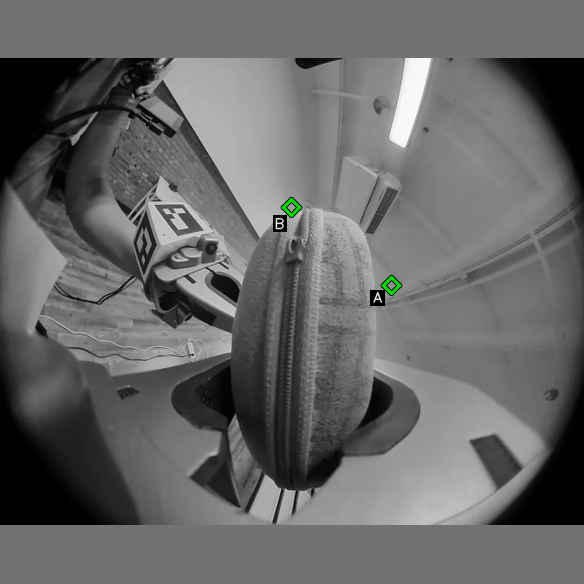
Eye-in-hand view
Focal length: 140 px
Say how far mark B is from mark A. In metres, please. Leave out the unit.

3.12

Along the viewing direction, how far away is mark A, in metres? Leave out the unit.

3.00

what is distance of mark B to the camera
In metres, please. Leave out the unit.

3.04

